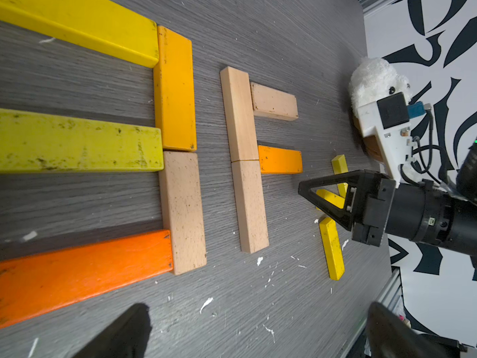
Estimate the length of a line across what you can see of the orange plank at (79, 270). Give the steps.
Actual size ≈ 2.9 cm
Edges: (74, 247), (86, 299)
Apparent size = sqrt((86 - 74)^2 + (299 - 247)^2) = 53 px
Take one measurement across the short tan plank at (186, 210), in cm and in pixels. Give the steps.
Actual size ≈ 3.1 cm
Edges: (162, 213), (202, 209)
Apparent size = sqrt((202 - 162)^2 + (213 - 209)^2) = 40 px
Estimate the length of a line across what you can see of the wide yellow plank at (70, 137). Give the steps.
Actual size ≈ 3.0 cm
Edges: (67, 170), (72, 117)
Apparent size = sqrt((72 - 67)^2 + (170 - 117)^2) = 53 px
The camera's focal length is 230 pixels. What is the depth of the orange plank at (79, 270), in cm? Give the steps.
Depth = focal length * actual size / apparent size = 230 * 2.9 / 53 = 12.6 cm
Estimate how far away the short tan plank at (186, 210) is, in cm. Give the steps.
Depth = focal length * actual size / apparent size = 230 * 3.1 / 40 = 17.8 cm
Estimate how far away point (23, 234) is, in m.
0.125
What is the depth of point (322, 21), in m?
0.437
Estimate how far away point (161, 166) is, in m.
0.168
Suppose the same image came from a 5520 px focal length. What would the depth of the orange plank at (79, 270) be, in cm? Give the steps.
Depth = focal length * actual size / apparent size = 5520 * 2.9 / 53 = 302.0 cm
